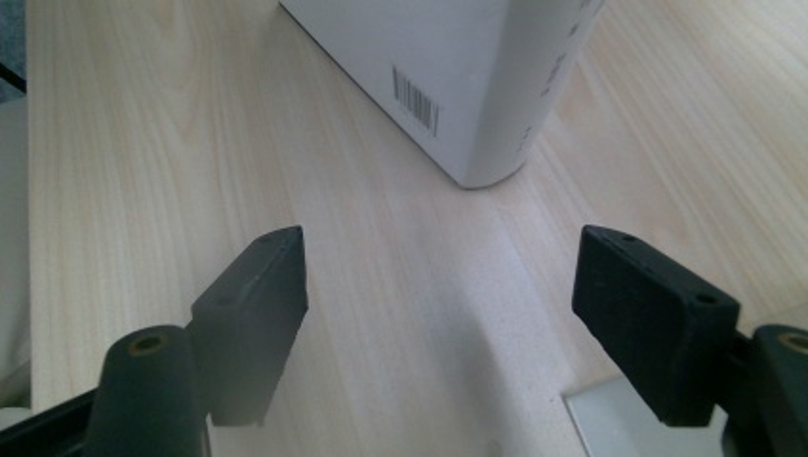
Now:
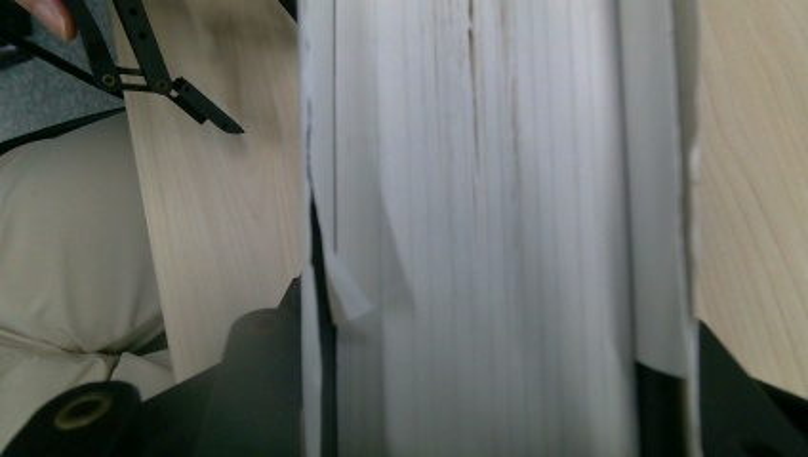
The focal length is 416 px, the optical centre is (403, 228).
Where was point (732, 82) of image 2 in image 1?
out of view
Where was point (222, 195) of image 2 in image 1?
[143, 116]
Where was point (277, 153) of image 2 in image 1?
[220, 67]
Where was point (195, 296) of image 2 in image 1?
[90, 243]
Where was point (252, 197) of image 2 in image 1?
[184, 115]
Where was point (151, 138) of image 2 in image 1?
[54, 62]
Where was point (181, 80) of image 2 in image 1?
moved
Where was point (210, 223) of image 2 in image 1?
[123, 150]
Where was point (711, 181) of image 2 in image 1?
[751, 56]
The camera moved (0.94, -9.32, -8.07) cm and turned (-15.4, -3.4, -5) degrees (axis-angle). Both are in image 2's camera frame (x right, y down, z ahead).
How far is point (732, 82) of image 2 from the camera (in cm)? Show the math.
Match in image 1: out of view, so can't triangulate
Estimated depth ≈ 25.7 cm
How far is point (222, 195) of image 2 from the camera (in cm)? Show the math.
Match in image 1: (143, 116)
Lens distortion: small
Corrected for the turn = (143, 116) rotated by (15.4, 3.4, 5) degrees = (163, -34)
Disparity in y = -34 - 195 = -229 px
Pixels from centre = -34 - 228 = -262 px
Depth = (focal length * move down - pixels from centre * move ahead) / disparity = (416 * (-9.32) - (-262) * (-8.07)) / (-229) = (-3877.12 - 2114.34) / (-229) = -5991.46 / (-229) = 26.2 cm
